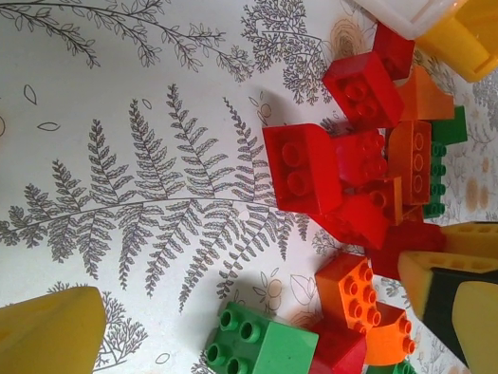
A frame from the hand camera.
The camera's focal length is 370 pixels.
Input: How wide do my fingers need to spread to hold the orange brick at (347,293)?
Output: 3.5 centimetres
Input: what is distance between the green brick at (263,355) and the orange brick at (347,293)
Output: Somewhere around 7.7 centimetres.
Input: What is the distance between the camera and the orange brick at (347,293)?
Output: 22.1 centimetres or so.
